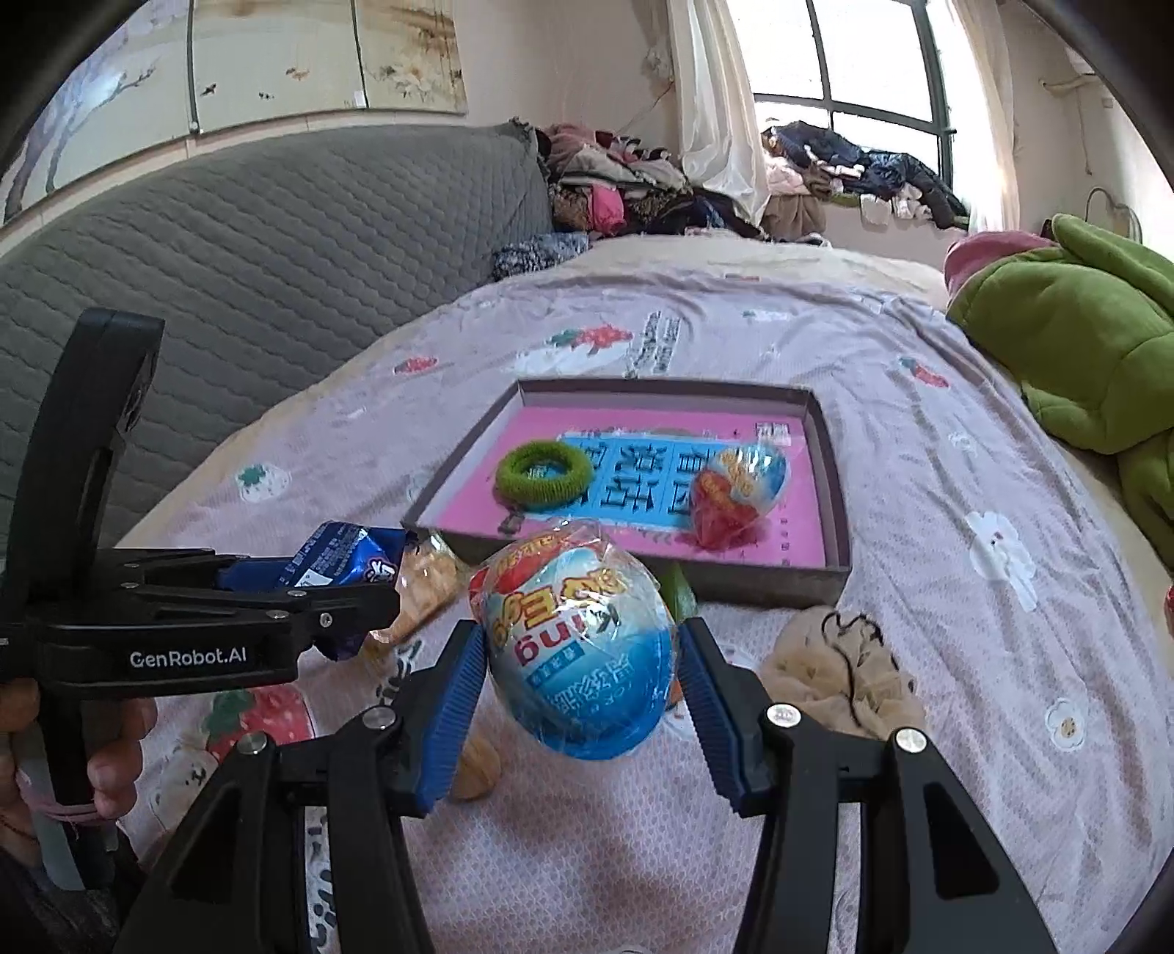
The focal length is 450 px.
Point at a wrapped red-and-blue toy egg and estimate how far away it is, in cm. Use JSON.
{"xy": [580, 646], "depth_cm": 10.1}
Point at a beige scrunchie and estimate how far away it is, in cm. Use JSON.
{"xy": [837, 672], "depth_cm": 15.5}
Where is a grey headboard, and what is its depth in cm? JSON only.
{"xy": [257, 279], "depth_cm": 58.3}
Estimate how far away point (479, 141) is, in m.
1.117
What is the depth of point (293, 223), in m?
0.619
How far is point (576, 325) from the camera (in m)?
0.642
